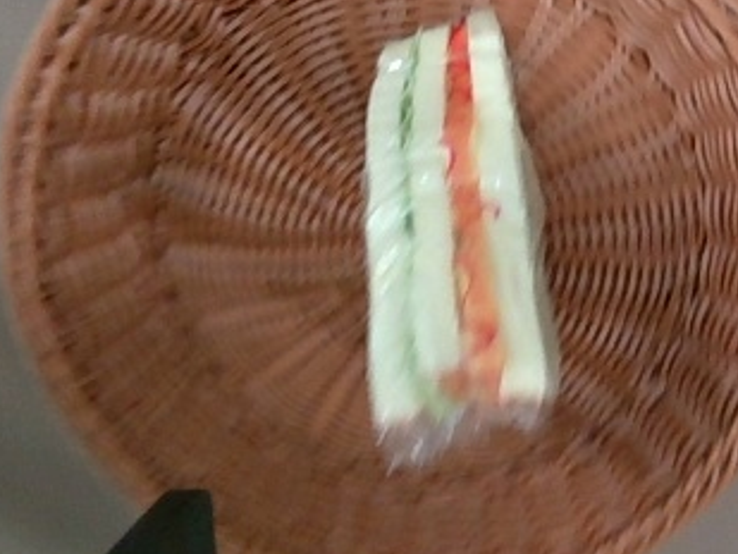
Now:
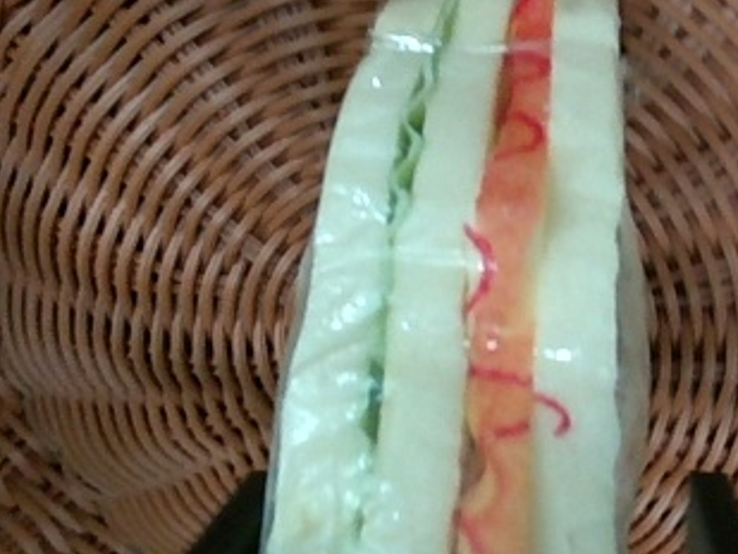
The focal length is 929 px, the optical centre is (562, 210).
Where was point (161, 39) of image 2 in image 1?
[260, 94]
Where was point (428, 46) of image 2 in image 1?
[408, 65]
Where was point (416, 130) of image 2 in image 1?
[408, 104]
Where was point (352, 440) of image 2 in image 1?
[401, 233]
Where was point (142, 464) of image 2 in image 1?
[272, 353]
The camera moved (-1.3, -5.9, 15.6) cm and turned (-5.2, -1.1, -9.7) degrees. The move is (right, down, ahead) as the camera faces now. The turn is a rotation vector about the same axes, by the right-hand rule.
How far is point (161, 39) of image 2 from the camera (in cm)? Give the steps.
Same point in image 1: (260, 94)
Lens distortion: small
Corrected for the turn = (260, 94) rotated by (5.2, 1.1, 9.7) degrees = (306, -40)
Parallax in x = 306 - 161 = 145 px
Pixels from centre = 306 - 562 = -256 px
Depth = (focal length × move right - pixels from centre × move ahead) / parallax = (929 × (-1.3) - (-256) × 15.6) / 145 = (-1207.7 - (-3993.6)) / 145 = 2785.9 / 145 = 19.2 cm
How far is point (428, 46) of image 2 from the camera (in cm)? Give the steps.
Same point in image 1: (408, 65)
Lens distortion: small
Corrected for the turn = (408, 65) rotated by (5.2, 1.1, 9.7) degrees = (458, -45)
Parallax in y = -45 - 46 = -91 px
Pixels from centre = -45 - 210 = -255 px
Depth = (focal length × move down - pixels from centre × move ahead) / parallax = (929 × (-5.9) - (-255) × 15.6) / (-91) = (-5481.1 - (-3978)) / (-91) = -1503.1 / (-91) = 16.5 cm
